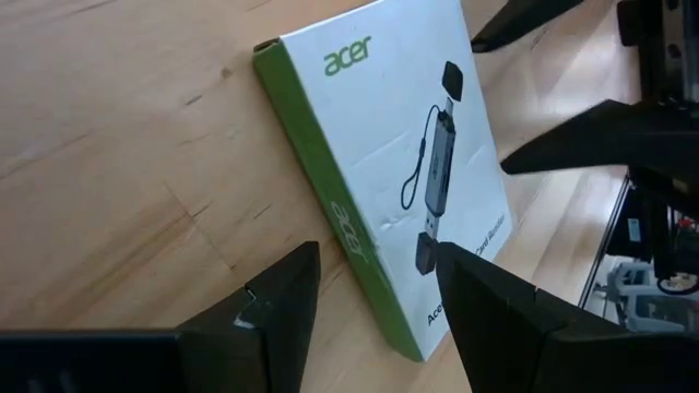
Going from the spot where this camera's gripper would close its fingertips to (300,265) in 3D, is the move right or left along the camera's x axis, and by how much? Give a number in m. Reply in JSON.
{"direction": "left", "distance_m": 0.023}

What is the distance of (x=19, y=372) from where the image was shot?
3.5 cm

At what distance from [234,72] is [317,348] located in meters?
0.088

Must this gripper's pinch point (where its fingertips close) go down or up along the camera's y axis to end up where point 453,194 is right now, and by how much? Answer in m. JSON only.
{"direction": "up", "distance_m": 0.021}

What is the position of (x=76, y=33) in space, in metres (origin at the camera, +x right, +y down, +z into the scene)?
(-0.055, -0.033, 0.070)

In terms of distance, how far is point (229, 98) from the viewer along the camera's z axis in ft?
0.301

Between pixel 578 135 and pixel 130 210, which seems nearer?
pixel 130 210

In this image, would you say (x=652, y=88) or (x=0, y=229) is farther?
(x=652, y=88)

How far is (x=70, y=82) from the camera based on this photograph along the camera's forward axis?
7.0cm

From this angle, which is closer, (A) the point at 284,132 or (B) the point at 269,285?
(B) the point at 269,285

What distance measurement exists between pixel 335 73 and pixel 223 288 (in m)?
0.064

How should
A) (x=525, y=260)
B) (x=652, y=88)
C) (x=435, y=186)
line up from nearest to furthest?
(x=435, y=186), (x=652, y=88), (x=525, y=260)

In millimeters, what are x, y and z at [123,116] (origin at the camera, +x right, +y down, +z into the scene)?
(-50, -18, 76)

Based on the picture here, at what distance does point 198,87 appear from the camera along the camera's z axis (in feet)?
0.283

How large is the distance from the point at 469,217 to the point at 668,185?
12.3 cm

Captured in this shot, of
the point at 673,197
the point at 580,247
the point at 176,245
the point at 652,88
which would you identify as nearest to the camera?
the point at 176,245

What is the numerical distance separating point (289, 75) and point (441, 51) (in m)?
0.063

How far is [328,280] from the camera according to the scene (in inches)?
4.62

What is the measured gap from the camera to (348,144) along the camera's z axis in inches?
3.77

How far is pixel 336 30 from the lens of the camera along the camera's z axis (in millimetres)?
91

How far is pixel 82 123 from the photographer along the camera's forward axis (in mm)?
71

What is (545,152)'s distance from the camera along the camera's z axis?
6.18 inches

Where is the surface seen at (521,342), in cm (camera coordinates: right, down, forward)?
(3.0, 2.5, 6.2)

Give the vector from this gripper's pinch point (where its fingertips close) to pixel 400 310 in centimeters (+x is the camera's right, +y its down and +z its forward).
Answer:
(0.6, 1.8, 0.7)

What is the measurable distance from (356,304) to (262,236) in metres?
0.046

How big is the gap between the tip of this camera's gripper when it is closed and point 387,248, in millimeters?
4

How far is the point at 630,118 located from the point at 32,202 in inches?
7.77
